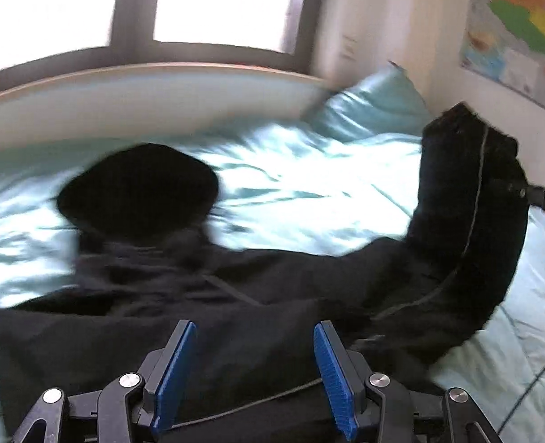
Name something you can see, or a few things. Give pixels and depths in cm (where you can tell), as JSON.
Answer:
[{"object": "black hooded jacket", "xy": [233, 351], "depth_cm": 25.1}, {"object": "wall map", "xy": [541, 32]}, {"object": "white headboard ledge", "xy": [119, 91], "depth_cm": 55.2}, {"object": "raised sleeve", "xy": [469, 234]}, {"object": "light blue bed", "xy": [308, 181], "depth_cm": 63.1}, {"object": "blue pillow", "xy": [371, 109], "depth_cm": 73.4}]

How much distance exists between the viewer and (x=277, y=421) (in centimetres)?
20.5

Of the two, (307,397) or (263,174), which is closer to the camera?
(307,397)

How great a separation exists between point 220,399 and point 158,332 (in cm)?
8.8

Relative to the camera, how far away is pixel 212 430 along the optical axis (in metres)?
0.185

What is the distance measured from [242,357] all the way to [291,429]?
0.286 feet

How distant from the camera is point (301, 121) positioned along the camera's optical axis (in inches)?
32.77

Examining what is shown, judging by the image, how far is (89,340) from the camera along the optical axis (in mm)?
203

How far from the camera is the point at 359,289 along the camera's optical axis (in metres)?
0.371

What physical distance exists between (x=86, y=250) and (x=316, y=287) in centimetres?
32.2

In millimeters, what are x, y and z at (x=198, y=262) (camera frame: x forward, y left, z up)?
(354, 98, -54)

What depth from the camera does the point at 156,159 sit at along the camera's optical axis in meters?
0.385

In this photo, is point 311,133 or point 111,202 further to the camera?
point 311,133

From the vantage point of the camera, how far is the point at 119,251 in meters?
0.317

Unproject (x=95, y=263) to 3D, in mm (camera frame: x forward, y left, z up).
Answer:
(299, 226, -49)

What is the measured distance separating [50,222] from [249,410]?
0.426 meters

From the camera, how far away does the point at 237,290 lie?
13.27 inches
